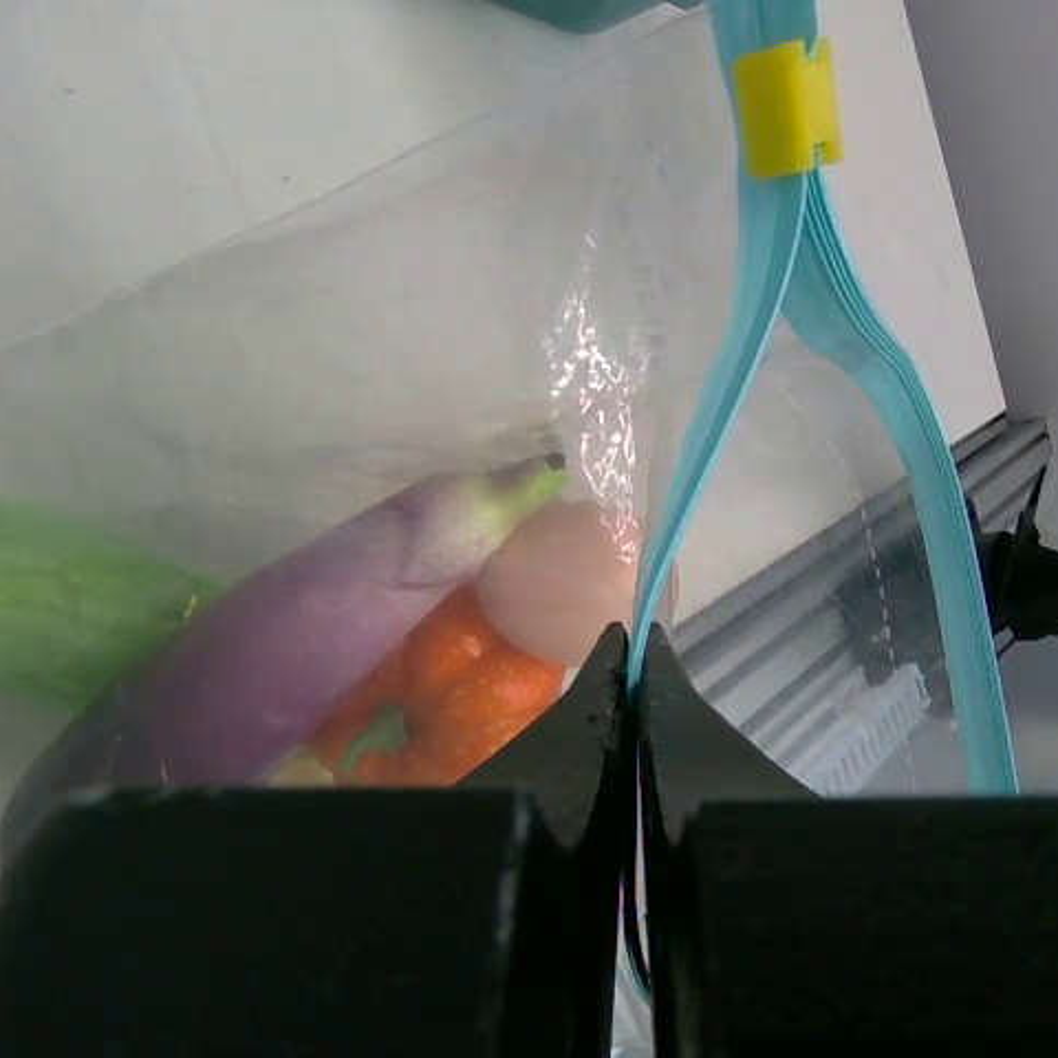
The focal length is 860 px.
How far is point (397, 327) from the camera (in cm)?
35.1
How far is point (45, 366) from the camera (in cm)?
25.3
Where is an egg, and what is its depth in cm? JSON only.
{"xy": [560, 578], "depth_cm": 24.0}
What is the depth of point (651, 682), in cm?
11.4
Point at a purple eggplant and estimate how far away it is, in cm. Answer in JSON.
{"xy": [272, 655], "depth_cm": 21.4}
